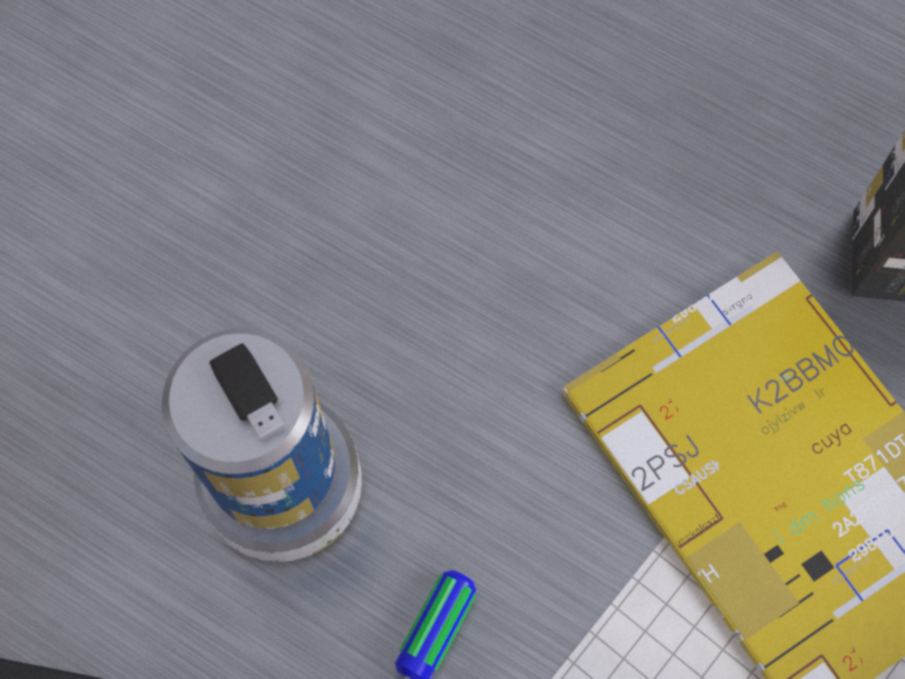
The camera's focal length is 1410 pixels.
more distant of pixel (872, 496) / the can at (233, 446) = pixel (872, 496)
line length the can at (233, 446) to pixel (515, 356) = 22.3cm
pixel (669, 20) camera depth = 85.0cm
